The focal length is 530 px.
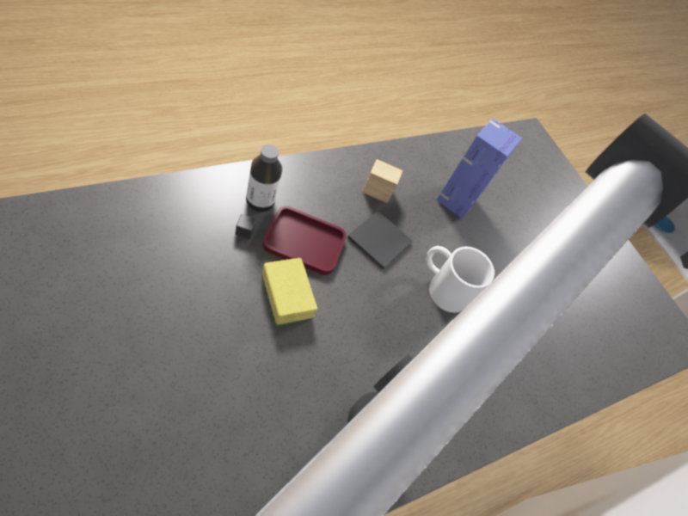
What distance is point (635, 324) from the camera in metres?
1.076

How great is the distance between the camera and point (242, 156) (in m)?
2.234

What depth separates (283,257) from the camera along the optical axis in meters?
0.948

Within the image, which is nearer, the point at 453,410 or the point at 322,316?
the point at 453,410

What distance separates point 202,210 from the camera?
96.3 centimetres

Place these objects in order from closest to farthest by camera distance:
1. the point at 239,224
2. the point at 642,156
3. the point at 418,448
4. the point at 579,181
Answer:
the point at 418,448
the point at 642,156
the point at 239,224
the point at 579,181

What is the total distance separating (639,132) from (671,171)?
38mm

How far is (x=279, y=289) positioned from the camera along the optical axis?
874 millimetres

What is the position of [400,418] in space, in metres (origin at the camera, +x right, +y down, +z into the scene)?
(0.032, 0.091, 0.302)

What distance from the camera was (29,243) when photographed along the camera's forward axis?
0.849 meters

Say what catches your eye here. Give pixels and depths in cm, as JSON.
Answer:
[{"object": "cube", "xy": [245, 226], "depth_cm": 93.3}, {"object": "block", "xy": [382, 181], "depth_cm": 104.0}, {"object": "box", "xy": [478, 167], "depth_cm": 100.7}, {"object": "mug", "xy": [451, 285], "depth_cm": 92.5}]

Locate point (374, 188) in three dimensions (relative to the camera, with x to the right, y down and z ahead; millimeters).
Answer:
(61, -138, 1063)

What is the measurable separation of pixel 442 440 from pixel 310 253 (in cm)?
68.0

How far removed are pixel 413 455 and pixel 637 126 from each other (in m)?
0.310

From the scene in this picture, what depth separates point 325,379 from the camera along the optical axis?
852 mm

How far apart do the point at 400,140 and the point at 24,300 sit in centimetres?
79.0

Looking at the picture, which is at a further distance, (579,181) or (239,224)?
(579,181)

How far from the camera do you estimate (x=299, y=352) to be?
86.6cm
